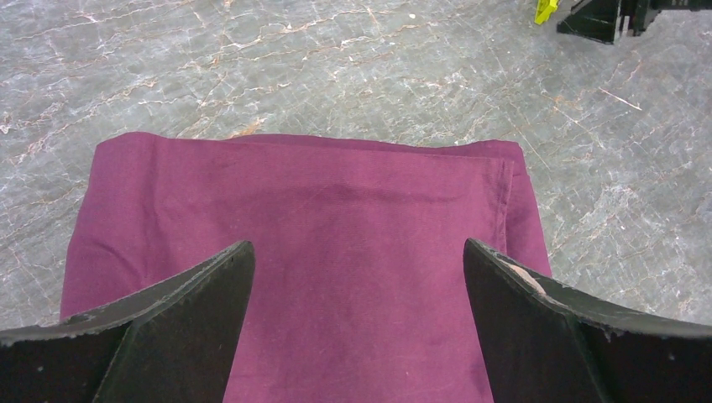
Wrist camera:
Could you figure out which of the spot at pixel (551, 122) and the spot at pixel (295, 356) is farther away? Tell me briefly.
The spot at pixel (551, 122), it's more distant.

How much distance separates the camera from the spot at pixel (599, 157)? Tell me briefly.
Approximately 45.6 centimetres.

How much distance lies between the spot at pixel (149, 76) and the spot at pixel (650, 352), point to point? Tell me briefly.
They're about 42.8 centimetres apart.

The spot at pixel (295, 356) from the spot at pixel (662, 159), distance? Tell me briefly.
Approximately 52.5 centimetres.

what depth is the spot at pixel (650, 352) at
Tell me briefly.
5.3 centimetres from the camera.

